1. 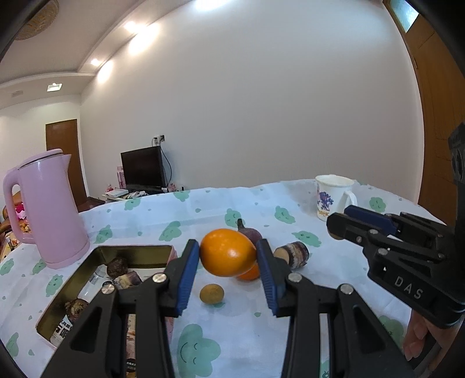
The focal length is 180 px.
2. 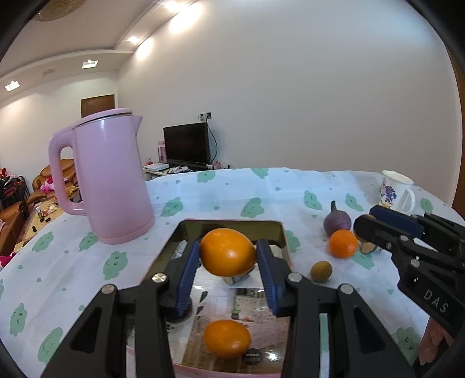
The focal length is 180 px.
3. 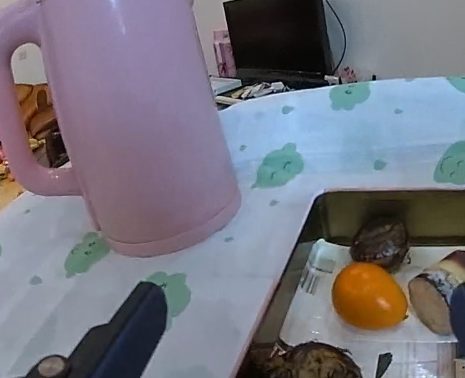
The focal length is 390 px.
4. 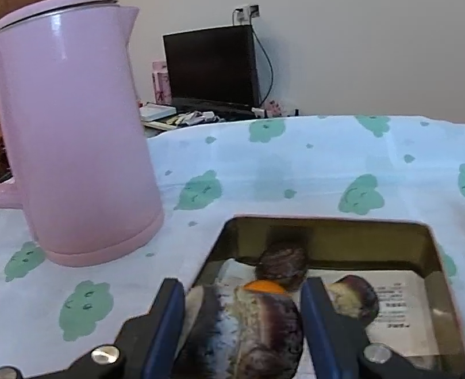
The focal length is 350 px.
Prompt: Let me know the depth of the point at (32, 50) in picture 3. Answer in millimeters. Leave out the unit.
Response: 3514

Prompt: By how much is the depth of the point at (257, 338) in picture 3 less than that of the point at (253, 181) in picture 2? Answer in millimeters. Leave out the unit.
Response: 256

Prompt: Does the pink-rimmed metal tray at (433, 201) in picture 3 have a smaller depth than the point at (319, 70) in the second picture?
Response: yes

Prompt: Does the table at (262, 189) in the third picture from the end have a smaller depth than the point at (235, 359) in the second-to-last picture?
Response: no

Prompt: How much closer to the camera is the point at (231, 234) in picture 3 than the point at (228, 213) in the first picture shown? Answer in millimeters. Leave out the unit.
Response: 114

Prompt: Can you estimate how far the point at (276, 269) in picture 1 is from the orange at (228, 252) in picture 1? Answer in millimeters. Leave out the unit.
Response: 34

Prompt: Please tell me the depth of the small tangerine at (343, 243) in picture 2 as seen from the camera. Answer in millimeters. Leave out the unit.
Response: 206

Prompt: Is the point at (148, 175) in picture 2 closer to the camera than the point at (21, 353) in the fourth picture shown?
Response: no

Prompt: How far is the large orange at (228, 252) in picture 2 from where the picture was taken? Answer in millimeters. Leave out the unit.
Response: 108

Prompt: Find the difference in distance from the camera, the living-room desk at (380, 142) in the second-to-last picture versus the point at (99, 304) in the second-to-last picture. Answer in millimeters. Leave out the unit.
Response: 93

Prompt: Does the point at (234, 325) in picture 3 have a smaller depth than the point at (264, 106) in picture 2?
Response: yes

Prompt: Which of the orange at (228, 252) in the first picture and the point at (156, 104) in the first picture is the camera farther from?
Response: point at (156, 104) in the first picture

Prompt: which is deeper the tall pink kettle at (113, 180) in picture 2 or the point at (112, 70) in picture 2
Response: point at (112, 70) in picture 2

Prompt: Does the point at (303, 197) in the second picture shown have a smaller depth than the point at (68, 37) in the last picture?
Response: no

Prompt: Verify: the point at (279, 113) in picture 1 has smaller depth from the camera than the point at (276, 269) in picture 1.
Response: no

